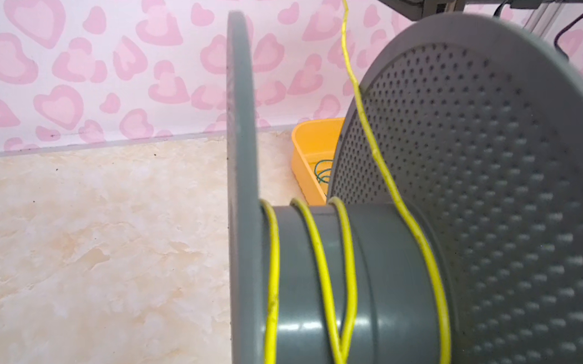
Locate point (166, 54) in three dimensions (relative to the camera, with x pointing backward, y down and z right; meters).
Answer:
(-0.608, -0.190, -0.205)

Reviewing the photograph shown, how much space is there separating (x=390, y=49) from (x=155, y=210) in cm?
46.9

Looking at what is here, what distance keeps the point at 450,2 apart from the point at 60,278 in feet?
1.591

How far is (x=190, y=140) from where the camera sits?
2.200 feet

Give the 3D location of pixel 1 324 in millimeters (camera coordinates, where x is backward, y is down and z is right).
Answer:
(-381, 153, -336)

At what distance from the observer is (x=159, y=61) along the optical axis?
1.999ft

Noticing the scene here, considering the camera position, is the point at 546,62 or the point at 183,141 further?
the point at 183,141

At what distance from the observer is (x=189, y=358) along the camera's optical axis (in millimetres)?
401

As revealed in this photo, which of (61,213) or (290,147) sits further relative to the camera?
(290,147)

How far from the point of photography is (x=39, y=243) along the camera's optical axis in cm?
46.3

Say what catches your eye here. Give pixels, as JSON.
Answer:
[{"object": "yellow cable", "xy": [363, 114]}]

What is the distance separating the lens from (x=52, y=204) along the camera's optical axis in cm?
51.2

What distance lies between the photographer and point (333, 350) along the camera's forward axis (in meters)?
0.096

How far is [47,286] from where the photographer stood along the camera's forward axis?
1.391 ft

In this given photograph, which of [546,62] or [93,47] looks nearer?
[546,62]

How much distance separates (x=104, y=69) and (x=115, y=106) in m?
0.063

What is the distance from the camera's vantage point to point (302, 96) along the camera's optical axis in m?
0.758

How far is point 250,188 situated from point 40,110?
0.663m
